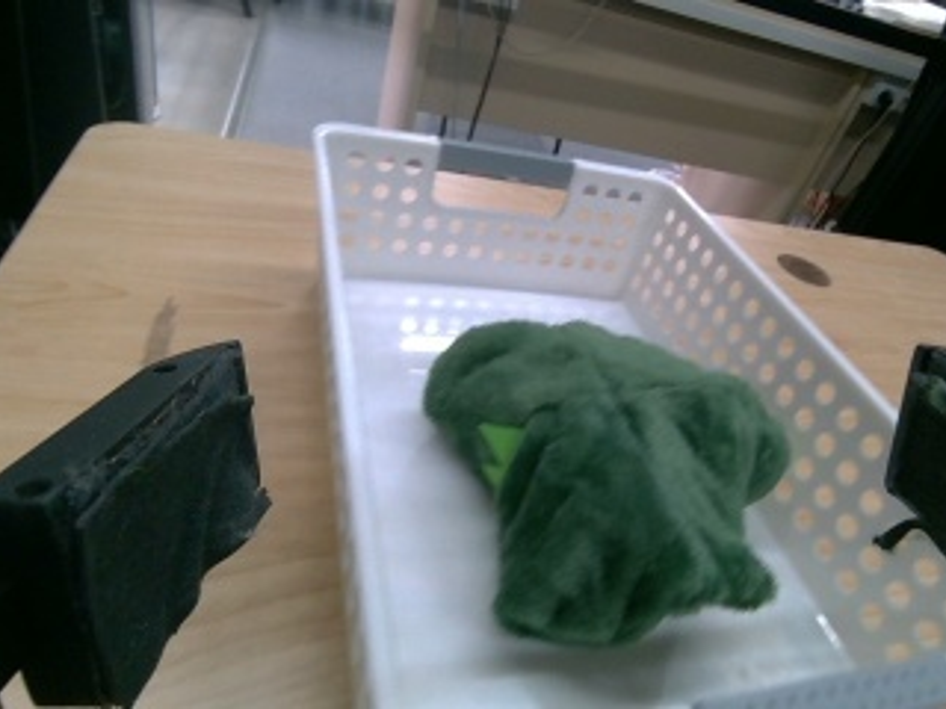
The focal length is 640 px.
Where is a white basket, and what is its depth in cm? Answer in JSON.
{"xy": [628, 264], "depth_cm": 40.7}
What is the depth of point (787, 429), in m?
0.287
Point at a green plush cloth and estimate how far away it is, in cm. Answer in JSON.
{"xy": [625, 444], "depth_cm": 21.4}
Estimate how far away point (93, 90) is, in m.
1.173
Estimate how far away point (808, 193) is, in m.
1.879
